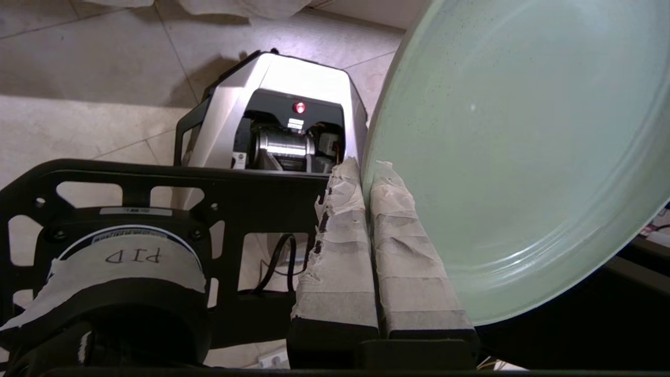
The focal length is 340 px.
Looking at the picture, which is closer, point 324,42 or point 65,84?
point 65,84

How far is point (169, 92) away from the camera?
987 mm

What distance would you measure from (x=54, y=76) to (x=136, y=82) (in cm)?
18.3

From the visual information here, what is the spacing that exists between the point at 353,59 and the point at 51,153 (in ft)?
3.10

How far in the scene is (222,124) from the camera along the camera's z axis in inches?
33.31

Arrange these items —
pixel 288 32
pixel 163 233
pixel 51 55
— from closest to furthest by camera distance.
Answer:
pixel 163 233 → pixel 51 55 → pixel 288 32

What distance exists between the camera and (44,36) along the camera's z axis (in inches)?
32.60

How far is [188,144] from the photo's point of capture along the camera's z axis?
865 millimetres

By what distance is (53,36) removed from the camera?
32.88 inches

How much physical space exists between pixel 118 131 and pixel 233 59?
391mm

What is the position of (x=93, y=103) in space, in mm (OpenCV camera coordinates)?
(-658, -243, 920)

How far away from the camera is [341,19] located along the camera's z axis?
3.626 ft

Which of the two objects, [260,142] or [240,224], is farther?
[260,142]

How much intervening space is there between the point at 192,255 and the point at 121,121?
2.969 feet

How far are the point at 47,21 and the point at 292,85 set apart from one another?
605 mm

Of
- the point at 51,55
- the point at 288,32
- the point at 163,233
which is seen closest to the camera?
the point at 163,233

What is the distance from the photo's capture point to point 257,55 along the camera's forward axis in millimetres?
835

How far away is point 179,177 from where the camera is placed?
26.4 centimetres

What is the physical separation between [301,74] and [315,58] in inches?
11.09

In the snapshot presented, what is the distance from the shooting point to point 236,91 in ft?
2.73

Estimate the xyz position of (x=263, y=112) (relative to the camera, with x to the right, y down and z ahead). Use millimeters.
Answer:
(-186, -208, 883)

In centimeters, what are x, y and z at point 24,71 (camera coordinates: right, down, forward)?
(-76.9, -30.1, 83.8)

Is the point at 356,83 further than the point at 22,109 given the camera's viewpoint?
Yes
